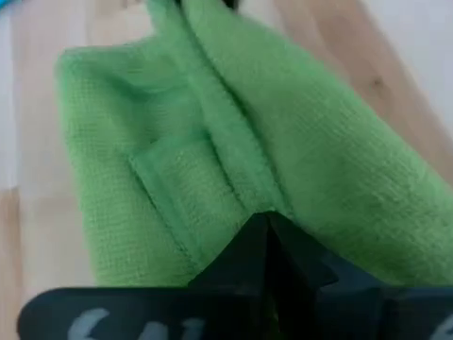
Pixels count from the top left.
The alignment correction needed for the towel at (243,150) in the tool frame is 0.7 cm left and 2.5 cm up.
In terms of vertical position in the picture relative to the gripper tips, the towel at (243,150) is further up.
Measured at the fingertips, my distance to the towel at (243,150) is 2.9 cm.
